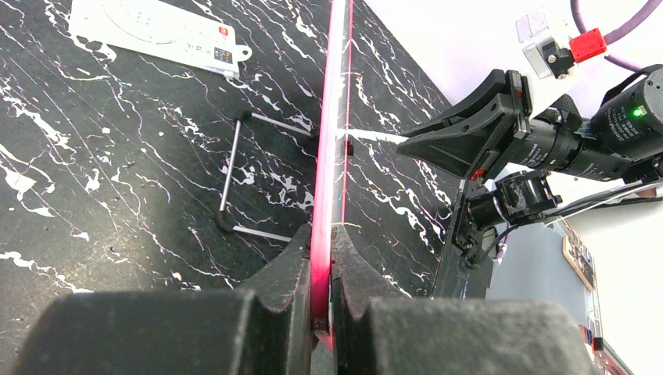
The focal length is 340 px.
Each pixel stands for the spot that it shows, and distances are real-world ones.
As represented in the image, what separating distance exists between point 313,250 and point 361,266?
0.02 meters

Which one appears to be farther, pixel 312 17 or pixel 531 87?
pixel 312 17

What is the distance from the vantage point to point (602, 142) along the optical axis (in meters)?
0.29

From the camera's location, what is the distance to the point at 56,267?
26.0 cm

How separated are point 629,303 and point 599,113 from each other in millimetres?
1102

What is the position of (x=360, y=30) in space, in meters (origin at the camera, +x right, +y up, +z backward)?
(0.069, 0.313, -0.657)

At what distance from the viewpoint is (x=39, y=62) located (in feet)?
0.99

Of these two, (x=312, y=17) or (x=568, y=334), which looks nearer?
(x=568, y=334)

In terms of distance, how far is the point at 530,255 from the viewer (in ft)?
2.45

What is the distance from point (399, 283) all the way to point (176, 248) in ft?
0.99

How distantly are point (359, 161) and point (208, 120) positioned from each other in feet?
0.75

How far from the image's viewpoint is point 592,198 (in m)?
0.50

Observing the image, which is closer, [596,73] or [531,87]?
[531,87]

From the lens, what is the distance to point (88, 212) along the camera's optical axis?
11.23 inches

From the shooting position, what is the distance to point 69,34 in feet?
1.07

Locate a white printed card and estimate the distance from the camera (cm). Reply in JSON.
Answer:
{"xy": [156, 32], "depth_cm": 38.4}

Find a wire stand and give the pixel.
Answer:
(231, 173)

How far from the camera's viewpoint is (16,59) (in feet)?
0.96

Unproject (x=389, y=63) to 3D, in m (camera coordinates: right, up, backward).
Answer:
(0.129, 0.255, -0.674)
